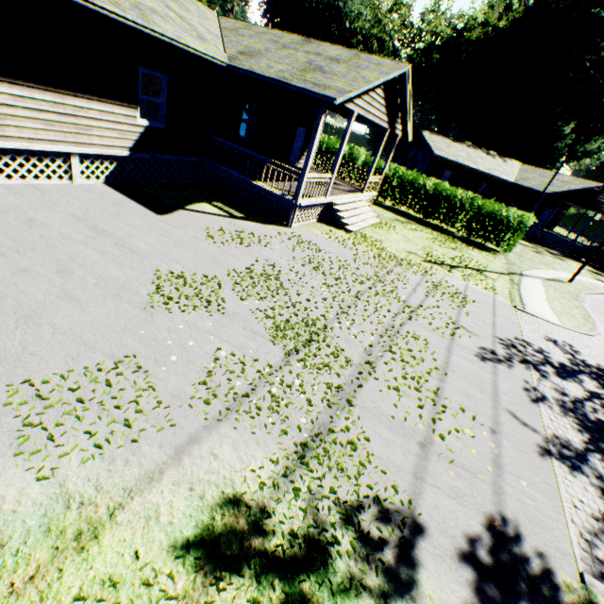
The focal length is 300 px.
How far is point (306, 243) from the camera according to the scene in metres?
11.1

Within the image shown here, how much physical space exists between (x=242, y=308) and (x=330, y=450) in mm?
3443

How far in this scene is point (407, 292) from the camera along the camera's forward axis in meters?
10.0

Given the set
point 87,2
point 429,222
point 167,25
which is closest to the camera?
point 87,2

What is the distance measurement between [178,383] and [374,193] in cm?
1769

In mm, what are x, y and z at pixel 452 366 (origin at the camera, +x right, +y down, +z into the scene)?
(3526, 1514, 7074)

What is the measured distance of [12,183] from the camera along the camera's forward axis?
8148mm

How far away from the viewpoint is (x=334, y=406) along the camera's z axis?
197 inches

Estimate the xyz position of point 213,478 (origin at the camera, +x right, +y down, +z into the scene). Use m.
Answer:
(-1.04, 2.08, 3.54)

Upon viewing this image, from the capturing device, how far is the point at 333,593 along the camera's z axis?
2973mm

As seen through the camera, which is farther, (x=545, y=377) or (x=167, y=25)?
(x=167, y=25)

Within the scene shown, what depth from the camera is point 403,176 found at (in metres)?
21.8

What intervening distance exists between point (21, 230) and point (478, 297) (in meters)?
14.0

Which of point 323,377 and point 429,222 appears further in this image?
point 429,222

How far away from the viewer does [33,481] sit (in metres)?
3.03

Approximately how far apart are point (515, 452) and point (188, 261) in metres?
7.85

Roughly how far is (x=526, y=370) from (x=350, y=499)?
22.4 feet

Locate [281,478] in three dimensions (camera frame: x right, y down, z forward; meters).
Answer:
(-0.25, 2.20, 3.78)

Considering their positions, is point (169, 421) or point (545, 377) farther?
point (545, 377)

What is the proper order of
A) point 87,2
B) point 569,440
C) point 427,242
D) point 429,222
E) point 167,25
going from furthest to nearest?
point 429,222 → point 427,242 → point 167,25 → point 87,2 → point 569,440

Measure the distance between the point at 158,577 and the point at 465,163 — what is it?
1435 inches

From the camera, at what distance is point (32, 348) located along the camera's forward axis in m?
4.25

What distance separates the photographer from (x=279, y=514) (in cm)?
344
